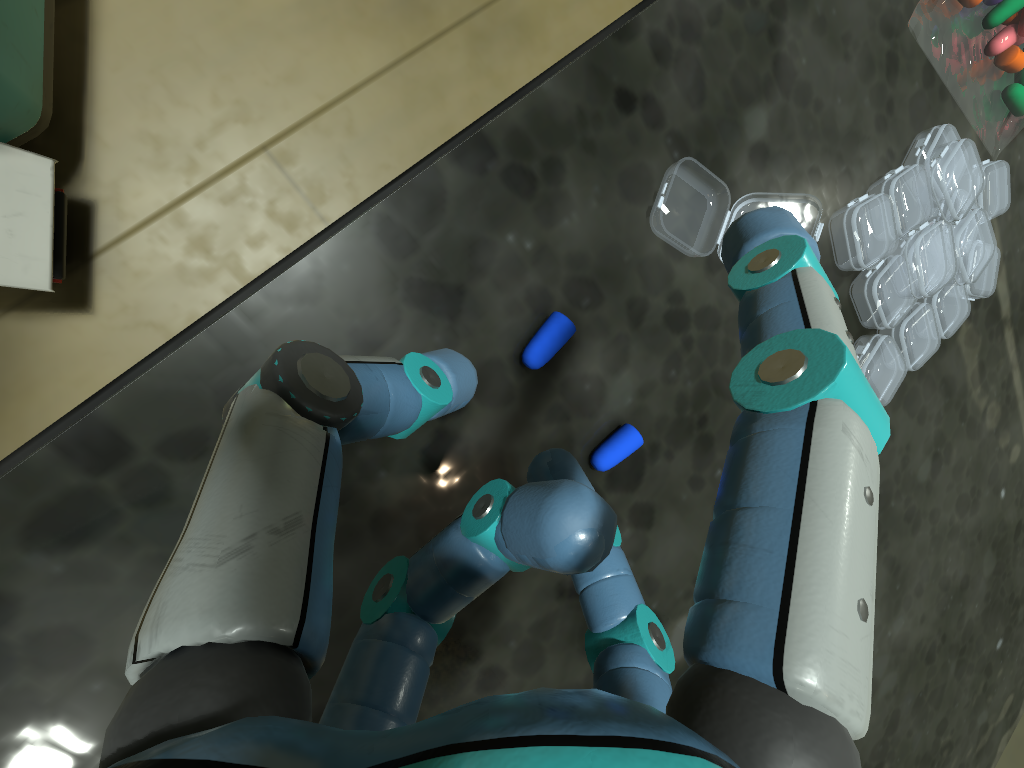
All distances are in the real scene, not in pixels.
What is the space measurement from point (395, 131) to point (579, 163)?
45.1 centimetres

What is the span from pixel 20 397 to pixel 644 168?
1.910 feet

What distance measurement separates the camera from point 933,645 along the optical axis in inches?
14.11

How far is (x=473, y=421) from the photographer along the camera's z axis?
0.179m

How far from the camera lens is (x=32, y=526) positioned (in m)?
0.128

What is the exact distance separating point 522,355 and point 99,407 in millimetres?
131

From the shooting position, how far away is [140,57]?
0.446 meters

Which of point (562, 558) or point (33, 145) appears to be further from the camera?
point (33, 145)

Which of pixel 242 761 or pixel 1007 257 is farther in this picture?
pixel 1007 257

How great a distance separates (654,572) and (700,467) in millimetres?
56

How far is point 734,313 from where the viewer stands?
231 millimetres

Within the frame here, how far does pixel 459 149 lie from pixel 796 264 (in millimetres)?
128

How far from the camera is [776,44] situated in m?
0.222

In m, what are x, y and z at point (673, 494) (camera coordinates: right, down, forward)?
(0.079, 0.054, 0.227)

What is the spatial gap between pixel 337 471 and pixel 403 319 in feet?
0.354

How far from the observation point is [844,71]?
24.4 centimetres

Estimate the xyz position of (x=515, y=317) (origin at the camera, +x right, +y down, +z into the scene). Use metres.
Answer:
(0.001, -0.026, 0.181)

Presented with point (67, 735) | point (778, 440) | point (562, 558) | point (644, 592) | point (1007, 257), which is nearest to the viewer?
point (778, 440)

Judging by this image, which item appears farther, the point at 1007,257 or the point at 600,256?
the point at 1007,257

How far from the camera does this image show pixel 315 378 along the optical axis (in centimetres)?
6.8

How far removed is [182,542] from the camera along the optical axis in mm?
49

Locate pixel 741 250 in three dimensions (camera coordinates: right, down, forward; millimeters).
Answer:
(44, -25, 88)

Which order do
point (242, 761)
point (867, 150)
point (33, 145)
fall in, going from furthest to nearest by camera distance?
point (33, 145)
point (867, 150)
point (242, 761)
